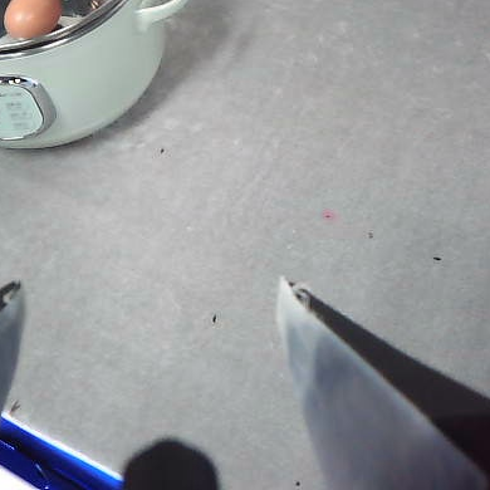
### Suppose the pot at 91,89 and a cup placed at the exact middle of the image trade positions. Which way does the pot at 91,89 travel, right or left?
right

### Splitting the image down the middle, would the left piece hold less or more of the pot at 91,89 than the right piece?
more

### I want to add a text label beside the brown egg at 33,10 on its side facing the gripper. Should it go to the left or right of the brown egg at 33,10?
right

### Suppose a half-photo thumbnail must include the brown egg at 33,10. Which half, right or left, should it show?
left

